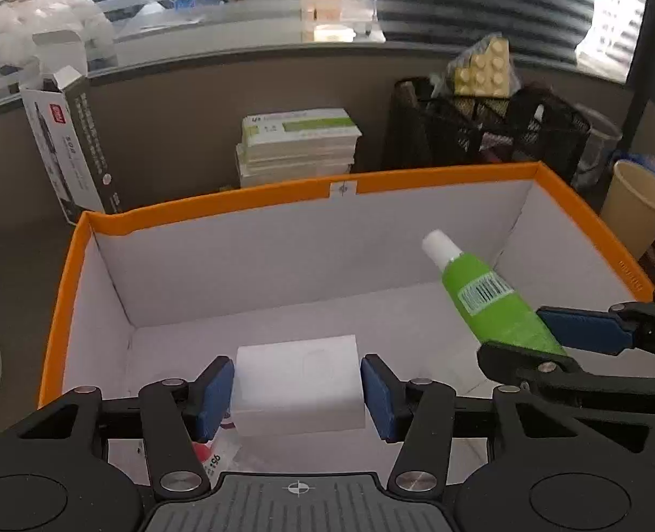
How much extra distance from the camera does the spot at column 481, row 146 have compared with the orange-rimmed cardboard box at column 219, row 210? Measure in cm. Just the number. 8.8
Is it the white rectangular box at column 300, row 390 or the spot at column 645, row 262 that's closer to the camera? white rectangular box at column 300, row 390
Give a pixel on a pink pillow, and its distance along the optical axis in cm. Not visible
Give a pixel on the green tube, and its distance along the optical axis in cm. column 488, row 296, 18.8 cm
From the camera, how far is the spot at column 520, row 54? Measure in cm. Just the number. 35.8
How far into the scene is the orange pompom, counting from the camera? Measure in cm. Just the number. Not visible
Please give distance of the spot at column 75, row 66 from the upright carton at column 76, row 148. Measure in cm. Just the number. 6.2
